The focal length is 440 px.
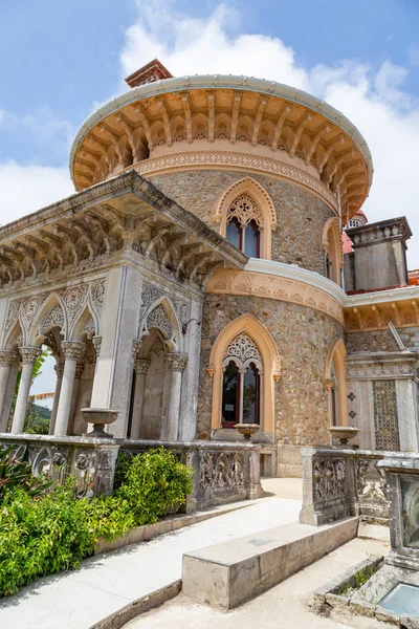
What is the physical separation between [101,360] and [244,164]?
677 centimetres

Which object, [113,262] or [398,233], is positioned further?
[398,233]

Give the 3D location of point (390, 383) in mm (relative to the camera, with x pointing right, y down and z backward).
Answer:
(5105, 1938, -12336)

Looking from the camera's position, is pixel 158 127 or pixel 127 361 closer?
pixel 127 361

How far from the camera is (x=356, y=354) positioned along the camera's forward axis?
1305 cm

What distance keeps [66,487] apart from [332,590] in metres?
2.99

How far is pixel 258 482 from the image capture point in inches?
301

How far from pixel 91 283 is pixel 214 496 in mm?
4834

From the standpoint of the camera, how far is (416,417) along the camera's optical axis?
1173 cm

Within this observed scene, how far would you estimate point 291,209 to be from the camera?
12.0 m

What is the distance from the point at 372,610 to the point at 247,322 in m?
7.87

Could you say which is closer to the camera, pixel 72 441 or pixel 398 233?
pixel 72 441

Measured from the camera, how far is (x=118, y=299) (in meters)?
8.33

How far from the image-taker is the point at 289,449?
1016cm

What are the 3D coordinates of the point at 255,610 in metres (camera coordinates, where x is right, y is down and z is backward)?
(0.35, 2.30, -3.39)

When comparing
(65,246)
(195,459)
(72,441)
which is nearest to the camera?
(72,441)

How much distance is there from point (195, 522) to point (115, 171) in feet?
34.8

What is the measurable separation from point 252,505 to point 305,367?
4.70 meters

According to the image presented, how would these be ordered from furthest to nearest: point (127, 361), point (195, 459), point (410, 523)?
point (127, 361)
point (195, 459)
point (410, 523)

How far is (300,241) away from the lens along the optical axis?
11977mm

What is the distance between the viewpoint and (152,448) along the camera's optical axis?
592cm

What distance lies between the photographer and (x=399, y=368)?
12.2 meters

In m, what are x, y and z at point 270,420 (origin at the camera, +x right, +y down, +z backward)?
(1.44, 2.50, -10.26)
